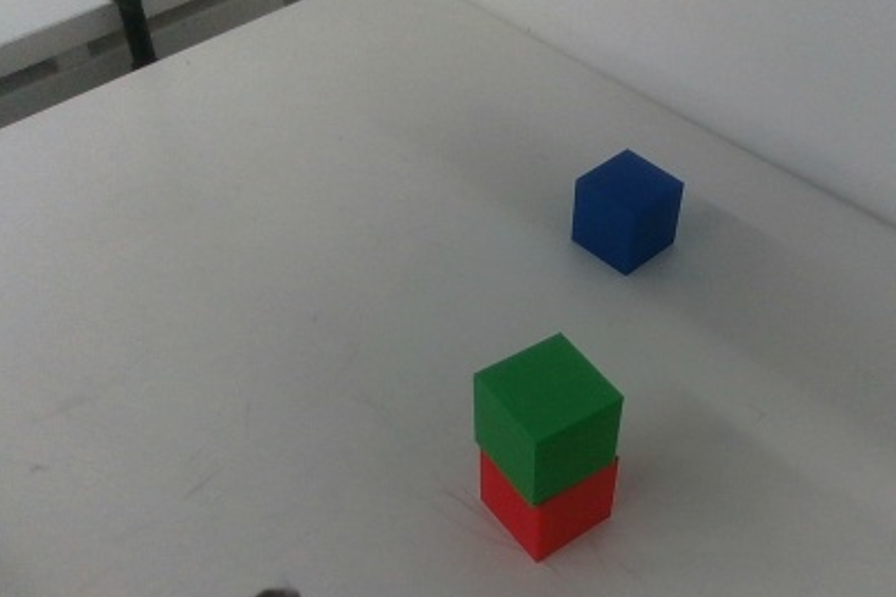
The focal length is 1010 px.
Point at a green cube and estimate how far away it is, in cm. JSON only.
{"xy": [549, 407], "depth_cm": 45.4}
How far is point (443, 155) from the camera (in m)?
0.742
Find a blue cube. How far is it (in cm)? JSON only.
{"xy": [627, 212], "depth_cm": 63.6}
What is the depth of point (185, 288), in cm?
63.0
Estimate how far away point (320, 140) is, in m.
0.743
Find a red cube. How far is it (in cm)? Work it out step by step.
Pixel: (549, 510)
Edges: (480, 504), (610, 513)
Apparent size = sqrt((610 - 480)^2 + (513 - 504)^2) = 130 px
Real size: about 6.8 cm
Depth = focal length * real size / apparent size = 1010 * 6.8 / 130 = 52.8 cm
